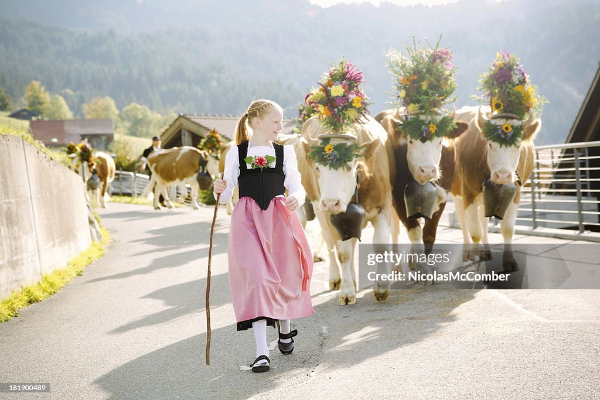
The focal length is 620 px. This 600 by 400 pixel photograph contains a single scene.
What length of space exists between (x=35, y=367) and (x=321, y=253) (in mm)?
5476

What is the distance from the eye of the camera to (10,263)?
6852 mm

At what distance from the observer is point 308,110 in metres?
6.93

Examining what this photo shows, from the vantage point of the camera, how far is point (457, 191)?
858 cm

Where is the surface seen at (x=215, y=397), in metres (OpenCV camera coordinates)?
(-0.54, 1.28, 3.99)

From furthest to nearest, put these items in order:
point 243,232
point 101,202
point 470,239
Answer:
point 101,202
point 470,239
point 243,232

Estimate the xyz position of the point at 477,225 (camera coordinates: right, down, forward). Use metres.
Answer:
(2.33, 0.34, 8.10)

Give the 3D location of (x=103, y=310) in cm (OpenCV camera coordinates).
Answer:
(-226, 127, 709)

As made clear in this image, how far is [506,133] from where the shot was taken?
285 inches

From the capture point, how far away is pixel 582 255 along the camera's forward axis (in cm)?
876

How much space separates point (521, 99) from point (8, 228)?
6.15m

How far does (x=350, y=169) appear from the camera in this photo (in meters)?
6.23

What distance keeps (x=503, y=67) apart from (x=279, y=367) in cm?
504

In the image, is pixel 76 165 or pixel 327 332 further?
pixel 76 165

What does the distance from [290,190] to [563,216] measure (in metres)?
15.2

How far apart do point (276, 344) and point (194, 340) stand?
776mm

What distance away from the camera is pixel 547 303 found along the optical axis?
6008 mm

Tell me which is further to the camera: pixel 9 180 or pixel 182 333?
pixel 9 180

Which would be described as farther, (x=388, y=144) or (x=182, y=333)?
(x=388, y=144)

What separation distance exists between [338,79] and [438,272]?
2943 millimetres

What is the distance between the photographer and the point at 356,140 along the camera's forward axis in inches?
255

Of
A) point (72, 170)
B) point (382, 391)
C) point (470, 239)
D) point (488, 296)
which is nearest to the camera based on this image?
point (382, 391)

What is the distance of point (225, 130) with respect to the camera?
32.9 meters
